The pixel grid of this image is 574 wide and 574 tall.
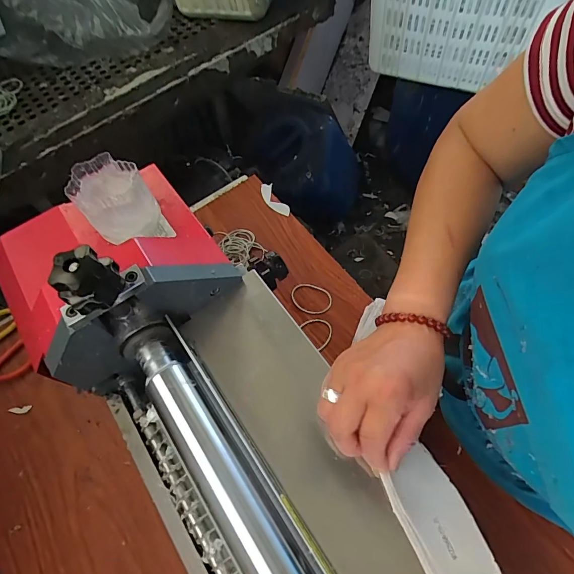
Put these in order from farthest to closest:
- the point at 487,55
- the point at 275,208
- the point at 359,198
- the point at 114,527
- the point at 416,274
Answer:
the point at 359,198 > the point at 487,55 > the point at 275,208 > the point at 114,527 > the point at 416,274

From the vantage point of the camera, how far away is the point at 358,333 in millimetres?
553

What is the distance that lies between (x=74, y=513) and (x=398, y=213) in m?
1.367

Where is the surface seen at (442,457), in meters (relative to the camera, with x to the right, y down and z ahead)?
(0.204, 0.224, 0.500)

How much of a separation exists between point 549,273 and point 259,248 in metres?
0.491

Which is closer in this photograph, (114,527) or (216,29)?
(114,527)

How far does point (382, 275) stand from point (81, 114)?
1043 mm

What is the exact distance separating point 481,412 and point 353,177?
120.8 cm

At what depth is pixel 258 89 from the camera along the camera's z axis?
44.72 inches

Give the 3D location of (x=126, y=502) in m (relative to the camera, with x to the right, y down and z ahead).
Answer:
(-0.209, 0.280, 0.496)

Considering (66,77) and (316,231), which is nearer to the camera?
(66,77)

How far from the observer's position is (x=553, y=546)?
1.475 ft

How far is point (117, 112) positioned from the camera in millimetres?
708

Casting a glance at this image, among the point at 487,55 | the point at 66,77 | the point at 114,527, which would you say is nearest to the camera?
the point at 114,527

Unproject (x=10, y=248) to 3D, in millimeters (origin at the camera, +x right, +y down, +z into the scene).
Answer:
(-317, -44, 437)

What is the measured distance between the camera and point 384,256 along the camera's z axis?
1.427 meters

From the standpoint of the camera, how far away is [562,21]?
0.865 ft

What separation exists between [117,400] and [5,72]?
79.1 cm

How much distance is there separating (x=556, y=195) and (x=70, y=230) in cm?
47.8

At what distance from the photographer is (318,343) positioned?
577 mm

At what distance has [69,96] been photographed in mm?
740

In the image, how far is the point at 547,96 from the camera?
0.877ft

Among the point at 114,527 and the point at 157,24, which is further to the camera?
the point at 157,24
